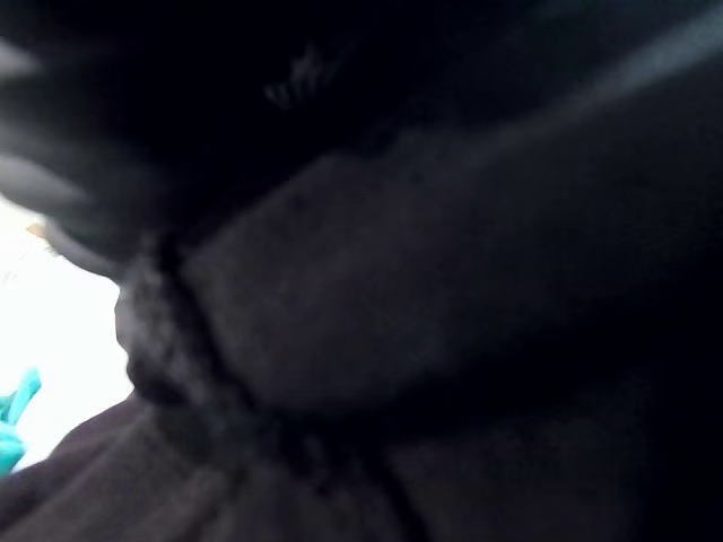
distance camera to pixel column 671, row 53: 67 millimeters
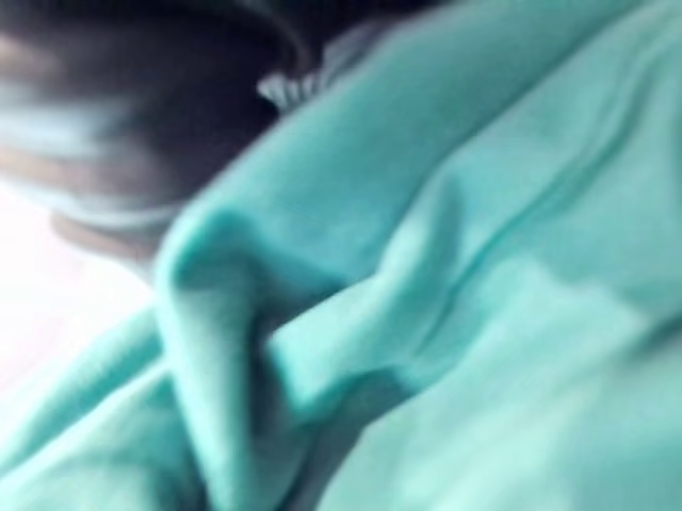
distance camera to pixel column 618, row 407: 79 millimeters
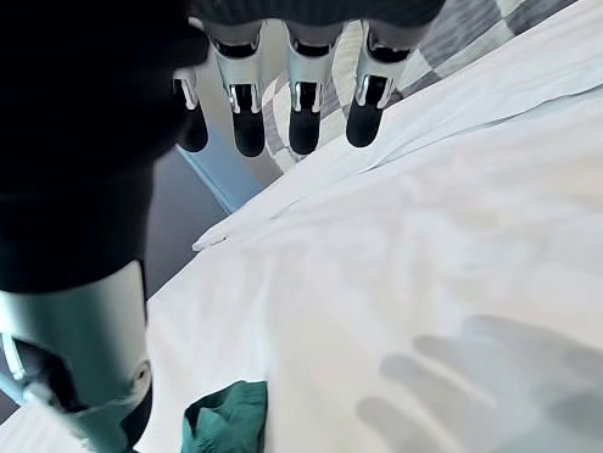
distance camera to pixel column 588, row 341: 138 millimeters
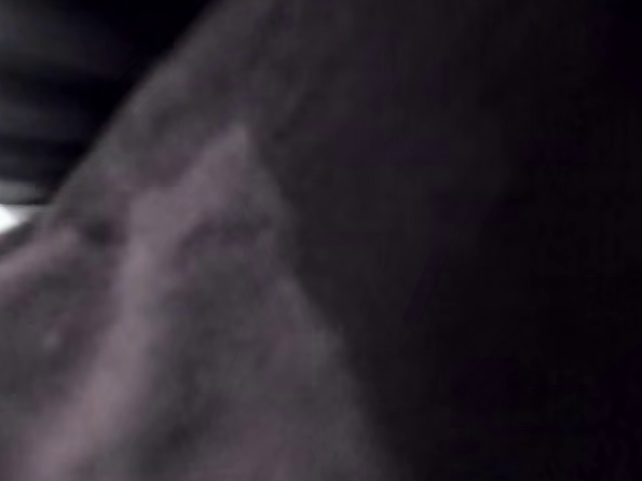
distance camera to pixel column 605, row 207: 54 millimeters
